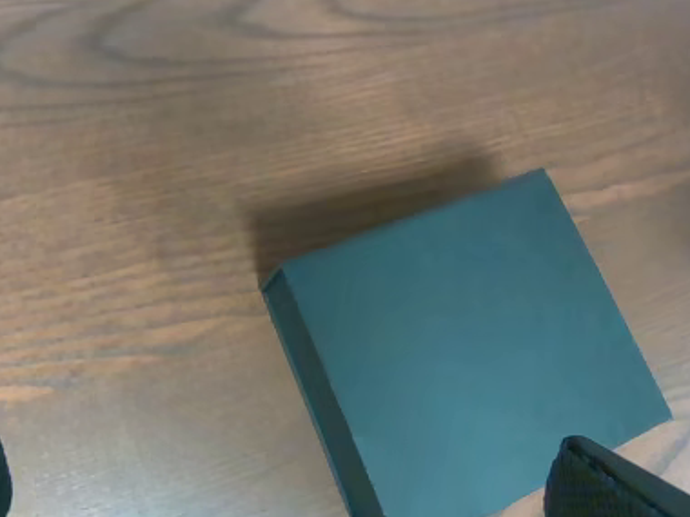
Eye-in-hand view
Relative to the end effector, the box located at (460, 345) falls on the right.
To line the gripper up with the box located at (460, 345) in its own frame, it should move 11 centimetres to the right and 14 centimetres down.
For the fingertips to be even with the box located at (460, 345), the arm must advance 23 centimetres.
